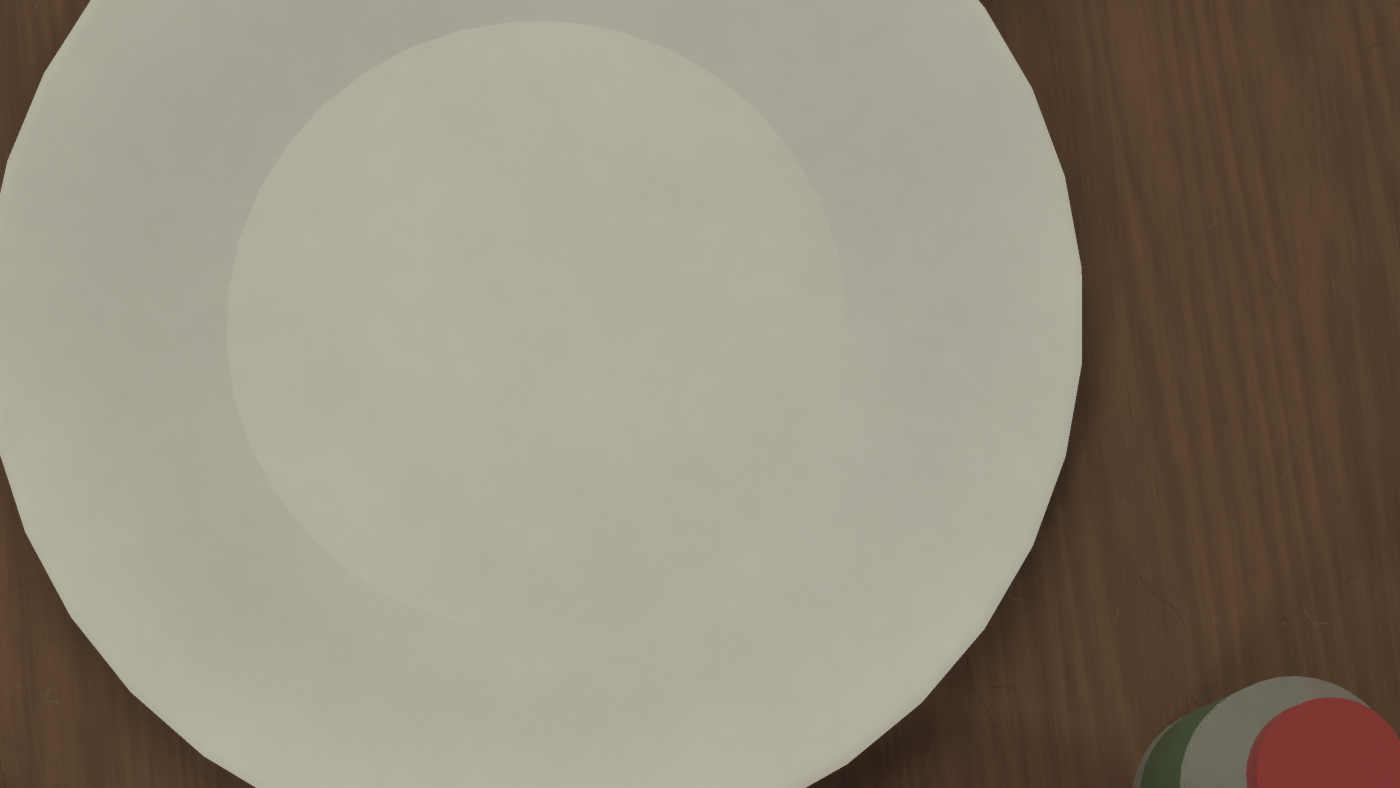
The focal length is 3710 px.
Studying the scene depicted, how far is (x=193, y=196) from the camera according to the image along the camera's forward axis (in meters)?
0.874

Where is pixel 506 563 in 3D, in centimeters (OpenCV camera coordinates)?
(-4.5, 4.0, 86.6)

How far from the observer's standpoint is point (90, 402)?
859mm

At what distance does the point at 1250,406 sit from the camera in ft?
2.880

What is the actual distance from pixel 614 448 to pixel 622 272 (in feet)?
0.138

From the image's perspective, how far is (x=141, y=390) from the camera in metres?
0.864

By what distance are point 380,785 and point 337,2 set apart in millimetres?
187

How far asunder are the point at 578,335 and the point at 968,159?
101 millimetres

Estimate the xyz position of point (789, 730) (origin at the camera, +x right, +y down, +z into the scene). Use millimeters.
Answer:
(20, 77, 846)

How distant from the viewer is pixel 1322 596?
2.858 feet

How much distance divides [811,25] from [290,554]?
6.89 inches

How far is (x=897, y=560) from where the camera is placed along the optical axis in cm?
85.7

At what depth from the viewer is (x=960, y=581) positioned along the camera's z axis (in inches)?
33.46

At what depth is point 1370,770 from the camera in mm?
730
